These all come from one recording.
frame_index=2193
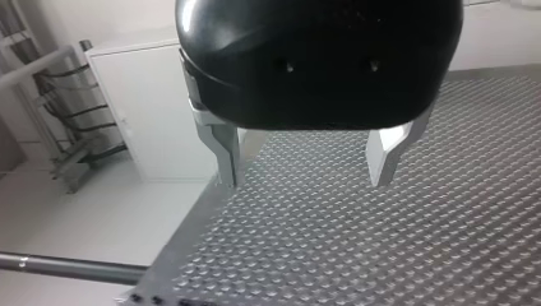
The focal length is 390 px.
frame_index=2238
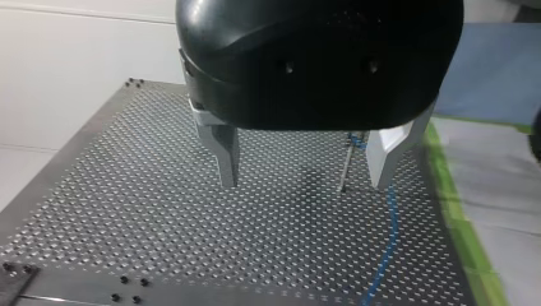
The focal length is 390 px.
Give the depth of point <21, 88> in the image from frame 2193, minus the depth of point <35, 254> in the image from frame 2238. 147.3cm
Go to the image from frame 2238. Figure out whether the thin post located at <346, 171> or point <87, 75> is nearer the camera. The thin post located at <346, 171>
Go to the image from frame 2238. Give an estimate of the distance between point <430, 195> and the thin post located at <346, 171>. About 18.8cm
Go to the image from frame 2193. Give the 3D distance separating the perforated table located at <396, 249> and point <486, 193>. About 16.2cm
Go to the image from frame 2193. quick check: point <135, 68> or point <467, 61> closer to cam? Point <467, 61>
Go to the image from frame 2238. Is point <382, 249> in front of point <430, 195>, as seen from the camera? Yes
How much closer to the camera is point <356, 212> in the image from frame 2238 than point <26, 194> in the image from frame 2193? 156.0cm
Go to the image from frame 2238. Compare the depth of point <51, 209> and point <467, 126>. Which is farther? Point <467, 126>
